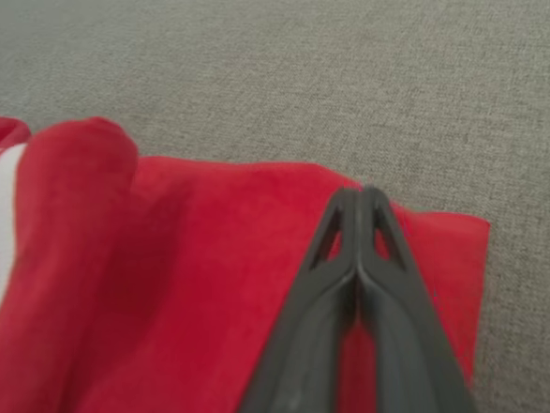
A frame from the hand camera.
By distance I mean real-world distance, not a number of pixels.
how far is it point [73, 32] to point [286, 21]
=> It comes to 5.5 in.
Could you estimate how far point [451, 192] is from the camera?
=> Roughly 5.1 in.
distance from point [451, 192] to point [51, 67]?
=> Approximately 9.0 in.
